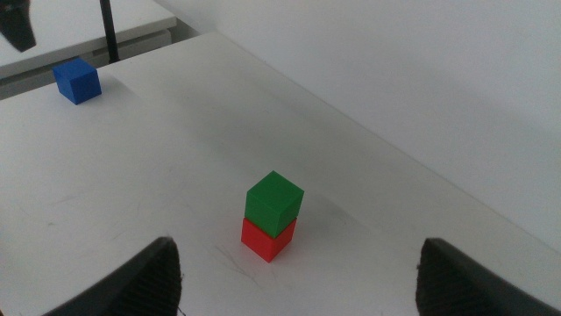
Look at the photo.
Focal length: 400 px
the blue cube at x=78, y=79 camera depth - 26.7 inches
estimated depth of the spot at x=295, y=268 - 21.2 inches
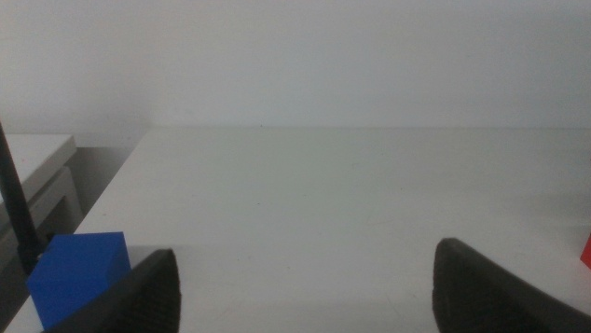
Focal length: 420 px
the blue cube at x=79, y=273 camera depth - 11.6 inches
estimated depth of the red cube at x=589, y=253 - 14.7 inches
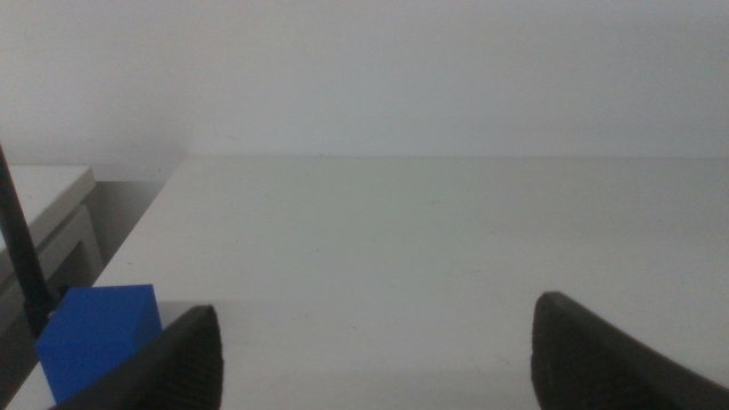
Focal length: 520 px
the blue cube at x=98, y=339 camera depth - 11.5 inches
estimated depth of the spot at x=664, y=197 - 21.9 inches
